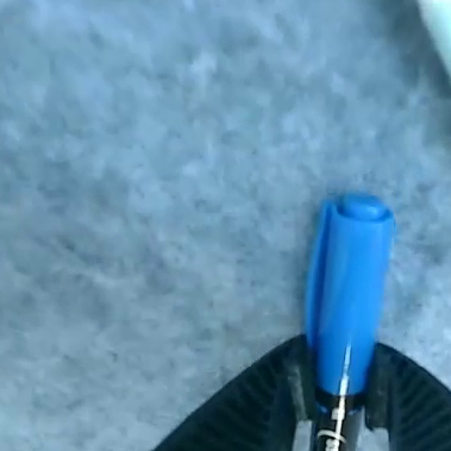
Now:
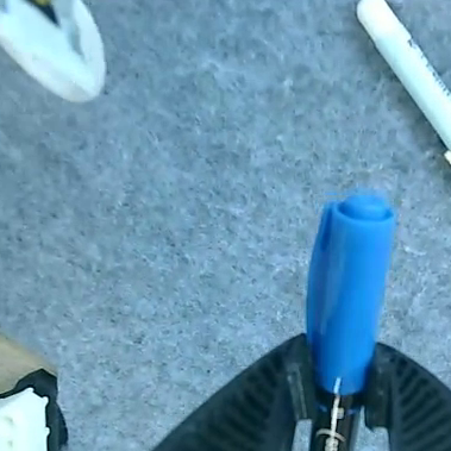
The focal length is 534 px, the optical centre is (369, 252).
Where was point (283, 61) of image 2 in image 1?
[196, 8]
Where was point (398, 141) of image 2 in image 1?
[433, 204]
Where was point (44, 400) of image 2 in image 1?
out of view
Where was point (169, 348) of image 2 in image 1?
[24, 437]
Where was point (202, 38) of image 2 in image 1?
out of view
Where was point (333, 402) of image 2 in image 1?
moved
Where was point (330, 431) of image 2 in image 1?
moved
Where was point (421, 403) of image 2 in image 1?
on the gripper
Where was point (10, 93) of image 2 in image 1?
out of view
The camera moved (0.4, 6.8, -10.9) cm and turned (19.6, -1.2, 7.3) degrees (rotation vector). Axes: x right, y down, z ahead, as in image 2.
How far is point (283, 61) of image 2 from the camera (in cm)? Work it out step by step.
Same point in image 1: (196, 8)
Lens distortion: small
Without the rotation = (196, 8) rotated by (-19.6, 1.2, -7.3) degrees = (206, 227)
Shift in y = 227 - 61 = 166 px
Pixels from centre = 227 - 252 = -25 px
Depth = (focal length * move down - pixels from centre * move ahead) / shift = (534 * 6.8 - (-25) * (-10.9)) / 166 = (3631.2 - 272.5) / 166 = 3358.7 / 166 = 20.2 cm
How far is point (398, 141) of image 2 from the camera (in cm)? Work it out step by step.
Same point in image 1: (433, 204)
Lens distortion: small
Without the rotation = (433, 204) rotated by (-19.6, 1.2, -7.3) degrees = (451, 380)
Shift in y = 380 - 141 = 239 px
Pixels from centre = 380 - 252 = 128 px
Depth = (focal length * move down - pixels from centre * move ahead) / shift = (534 * 6.8 - 128 * (-10.9)) / 239 = (3631.2 - (-1395.2)) / 239 = 5026.4 / 239 = 21.0 cm
